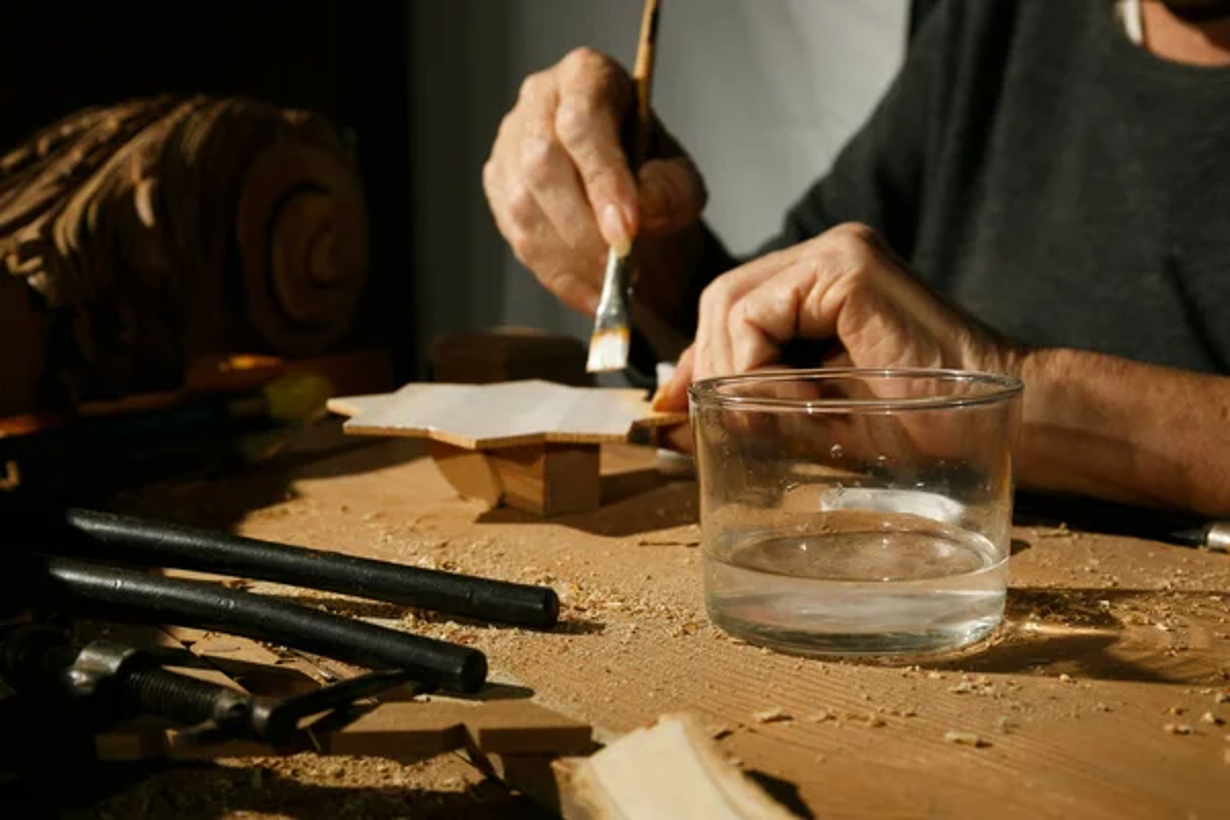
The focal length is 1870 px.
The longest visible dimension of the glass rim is 90 mm.
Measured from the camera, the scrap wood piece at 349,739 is 422 mm away.
